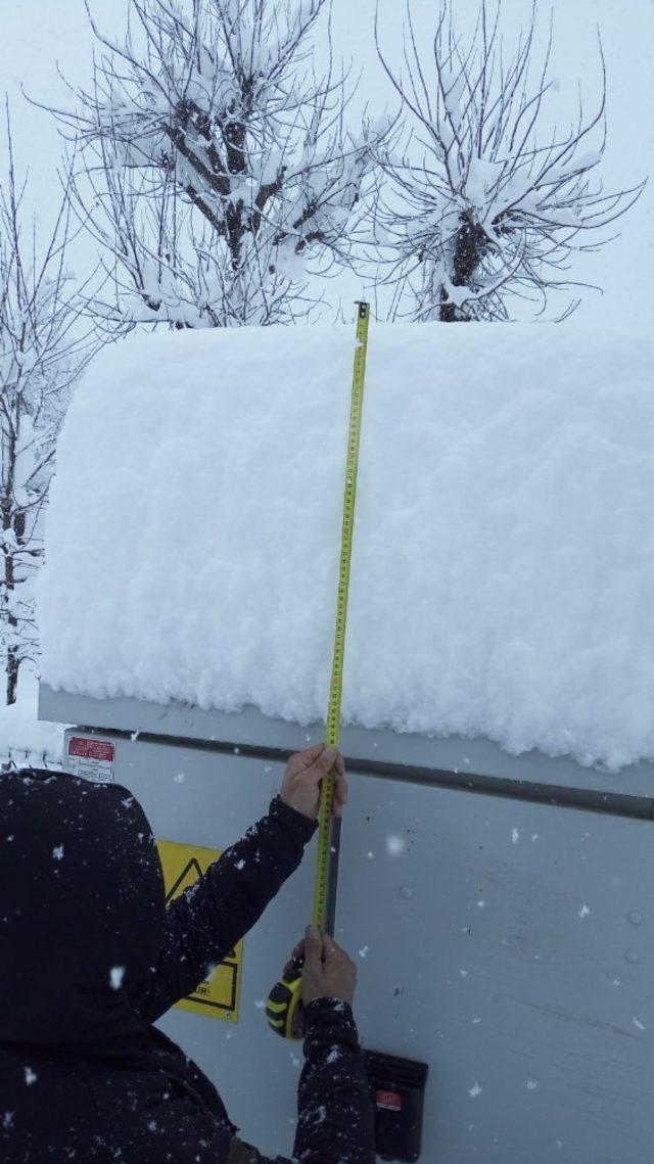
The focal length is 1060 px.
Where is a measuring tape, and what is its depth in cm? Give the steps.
Location: (329, 832)
Endpoints: (294, 1036), (365, 303)
Span in the image = √((365 − 294)² + (1036 − 303)²) = 736 px
Actual span ≈ 90.2 cm
Depth = focal length × actual span ÷ span in the image = 1060 × 90.2 ÷ 736 = 129.9 cm
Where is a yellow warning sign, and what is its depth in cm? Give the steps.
Location: (229, 969)
Endpoints: (174, 840), (225, 1020)
Span in the image = √((225 − 174)² + (1020 − 840)²) = 187 px
Actual span ≈ 24.9 cm
Depth = focal length × actual span ÷ span in the image = 1060 × 24.9 ÷ 187 = 141.1 cm
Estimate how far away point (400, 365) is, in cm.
134.8
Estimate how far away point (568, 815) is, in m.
1.21
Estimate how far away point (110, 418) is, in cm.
148.8
